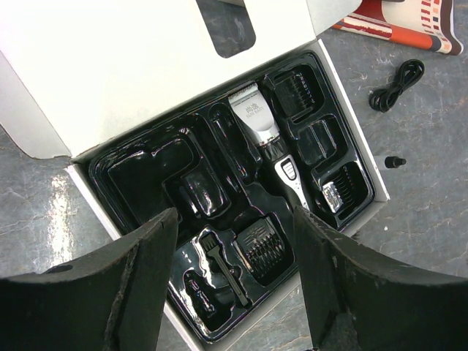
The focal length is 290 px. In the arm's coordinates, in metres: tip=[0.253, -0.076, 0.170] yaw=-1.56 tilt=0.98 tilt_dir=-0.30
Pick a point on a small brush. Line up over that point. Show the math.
Small brush: at (225, 268)
Spot straight below the gripper: (175, 200)
Offset right in the image ≈ 0.038 m
Offset up in the image ≈ -0.062 m
Image right, in the arm's axes = (cos(yaw), sin(yaw)) = (cos(-1.56), sin(-1.56)) = (0.011, -1.000)
Image up, in the arm's axes = (-sin(yaw), cos(yaw)) = (1.000, 0.011)
Move = offset right × image right + offset up × image up = 0.038 × (0.011, -1.000) + (-0.062) × (1.000, 0.011) = (-0.062, -0.039) m
Goal = tip + move = (0.253, -0.076) + (-0.062, -0.039) = (0.191, -0.115) m
Length of the move = √((-0.062)² + (-0.039)²) = 0.073 m
Already lined up (within 0.02 m)? 0.073 ≥ 0.02, so no
